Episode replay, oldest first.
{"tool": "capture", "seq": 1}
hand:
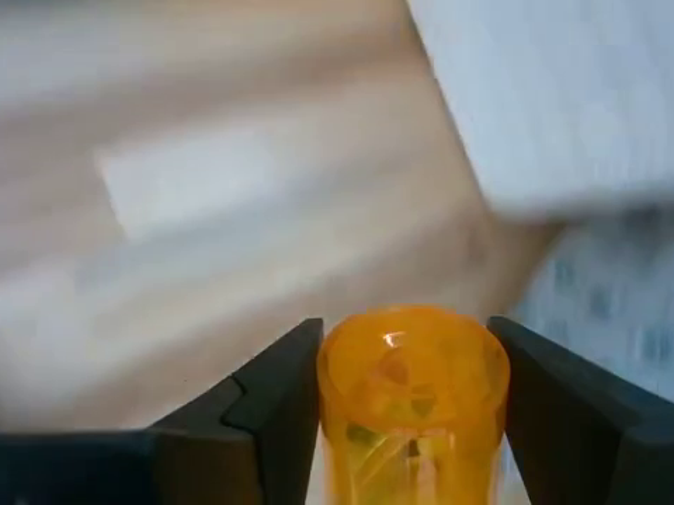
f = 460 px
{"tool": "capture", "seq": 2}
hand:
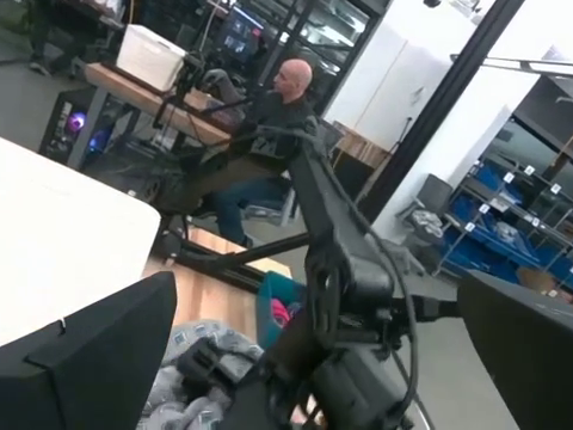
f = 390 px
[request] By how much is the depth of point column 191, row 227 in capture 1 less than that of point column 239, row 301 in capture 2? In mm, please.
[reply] 542
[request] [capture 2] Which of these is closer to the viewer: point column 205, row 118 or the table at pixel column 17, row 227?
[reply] table at pixel column 17, row 227
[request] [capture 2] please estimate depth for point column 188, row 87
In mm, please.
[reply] 1984
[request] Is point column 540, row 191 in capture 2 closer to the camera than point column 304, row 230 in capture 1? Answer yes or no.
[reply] No.
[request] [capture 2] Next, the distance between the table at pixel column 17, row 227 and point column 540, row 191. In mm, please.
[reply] 5631
